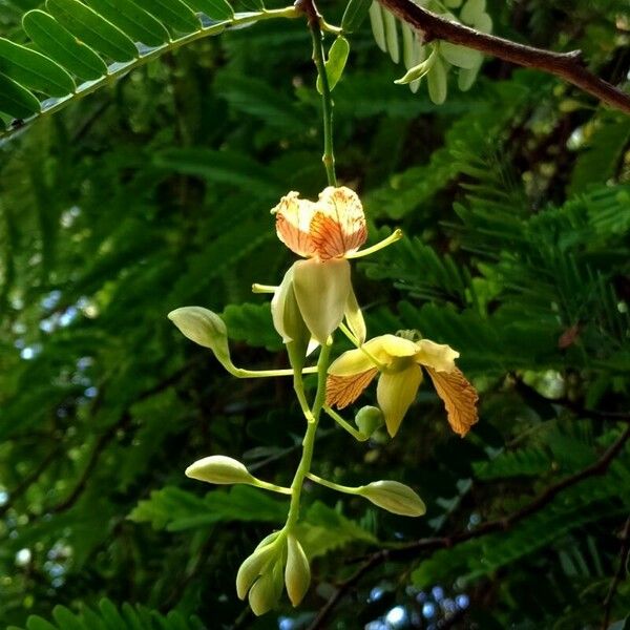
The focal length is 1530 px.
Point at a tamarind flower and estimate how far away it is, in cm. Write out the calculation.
Position in the image: (321, 259)
Opposite edges: (315, 339), (326, 188)
Span in pixels = sqrt((326 - 315)^2 + (339 - 188)^2) = 151 px
True span: about 2.4 cm
Depth = focal length * true span / span in pixels = 1530 * 2.4 / 151 = 24.3 cm
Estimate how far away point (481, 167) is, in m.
0.376
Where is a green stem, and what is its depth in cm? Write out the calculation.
Position in the image: (308, 436)
Opposite edges: (289, 530), (327, 345)
Span in pixels = sqrt((327 - 289)^2 + (530 - 345)^2) = 189 px
True span: about 3.0 cm
Depth = focal length * true span / span in pixels = 1530 * 3.0 / 189 = 24.3 cm
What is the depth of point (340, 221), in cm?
24.4
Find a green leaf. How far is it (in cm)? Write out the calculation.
Position in the image: (208, 507)
Opposite edges: (130, 513), (286, 505)
Span in pixels = sqrt((286 - 130)^2 + (513 - 505)^2) = 156 px
True span: about 3.8 cm
Depth = focal length * true span / span in pixels = 1530 * 3.8 / 156 = 37.3 cm
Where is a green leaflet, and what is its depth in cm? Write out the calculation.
Position in the image: (63, 45)
Opposite edges: (24, 16), (102, 76)
Span in pixels = sqrt((102 - 24)^2 + (76 - 16)^2) = 98 px
True span: about 1.8 cm
Depth = focal length * true span / span in pixels = 1530 * 1.8 / 98 = 28.1 cm
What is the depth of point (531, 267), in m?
0.351
